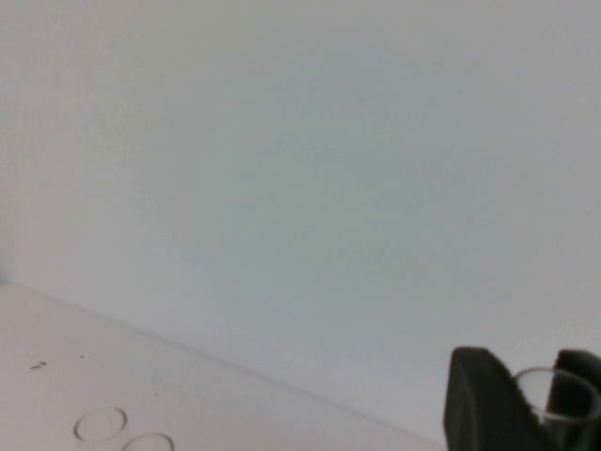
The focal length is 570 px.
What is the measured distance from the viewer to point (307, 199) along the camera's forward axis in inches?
14.54

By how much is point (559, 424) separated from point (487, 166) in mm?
224

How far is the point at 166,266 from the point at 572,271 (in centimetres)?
28.7

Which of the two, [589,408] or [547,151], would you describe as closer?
[589,408]

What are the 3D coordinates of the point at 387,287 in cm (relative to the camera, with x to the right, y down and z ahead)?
(6.1, 3.6, 36.6)

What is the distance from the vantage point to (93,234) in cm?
47.7

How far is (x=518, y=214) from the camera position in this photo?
0.315 meters

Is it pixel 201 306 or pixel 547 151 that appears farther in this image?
pixel 201 306

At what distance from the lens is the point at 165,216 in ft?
1.411

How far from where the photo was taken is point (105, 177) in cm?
44.4

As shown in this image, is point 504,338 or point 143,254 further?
point 143,254

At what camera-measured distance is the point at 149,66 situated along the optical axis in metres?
0.385

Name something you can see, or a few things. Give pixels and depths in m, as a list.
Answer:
- test tube (560, 389): 0.110 m

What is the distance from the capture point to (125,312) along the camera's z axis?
0.497 meters

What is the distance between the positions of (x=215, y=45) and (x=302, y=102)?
0.067 metres

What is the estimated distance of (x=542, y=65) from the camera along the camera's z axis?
285mm

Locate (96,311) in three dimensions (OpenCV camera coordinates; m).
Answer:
(-0.178, 0.072, 0.517)

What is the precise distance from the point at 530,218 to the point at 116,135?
0.289 m
